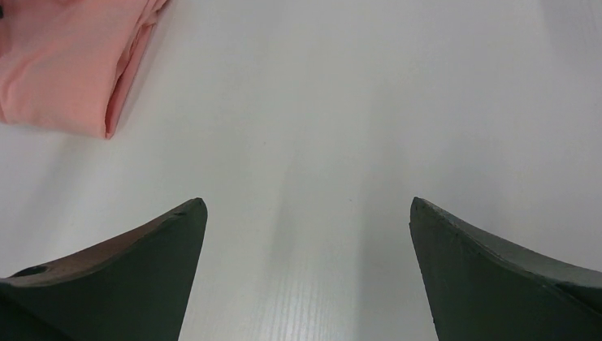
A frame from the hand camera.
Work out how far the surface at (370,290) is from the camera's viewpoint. 22.1 cm
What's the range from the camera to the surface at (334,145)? 27.1 cm
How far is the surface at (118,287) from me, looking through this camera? 8.4 cm
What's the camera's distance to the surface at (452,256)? 10.4 cm
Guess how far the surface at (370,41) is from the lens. 29.8 cm
